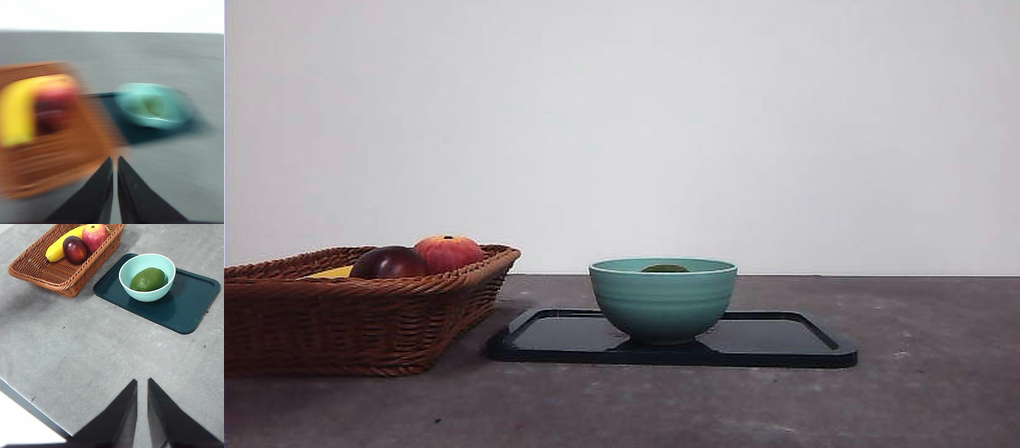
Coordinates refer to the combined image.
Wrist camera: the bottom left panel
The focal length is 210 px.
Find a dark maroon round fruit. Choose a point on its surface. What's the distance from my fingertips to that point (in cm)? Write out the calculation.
Where the fingertips would meet: pixel (143, 385), depth ≈ 12.3 cm
Dark maroon round fruit: pixel (74, 249), depth ≈ 51.9 cm
Ahead = object depth − fingertip depth = 51.9 − 12.3 = 39.6 cm
Right of the fingertips ≈ -16.4 cm
Down from the fingertips ≈ -23.9 cm
Straight-line distance = √(ahead² + right² + down²) = √(39.6² + (-16.4)² + (-23.9)²) = 49.1 cm
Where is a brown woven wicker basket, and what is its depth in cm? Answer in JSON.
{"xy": [59, 270], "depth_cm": 55.4}
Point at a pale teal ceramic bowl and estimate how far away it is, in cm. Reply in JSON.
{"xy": [147, 296], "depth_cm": 42.5}
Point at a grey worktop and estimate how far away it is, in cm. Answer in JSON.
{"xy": [129, 350], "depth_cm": 41.3}
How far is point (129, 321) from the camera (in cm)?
45.4
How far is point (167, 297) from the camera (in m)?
0.475
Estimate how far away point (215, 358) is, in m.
0.387
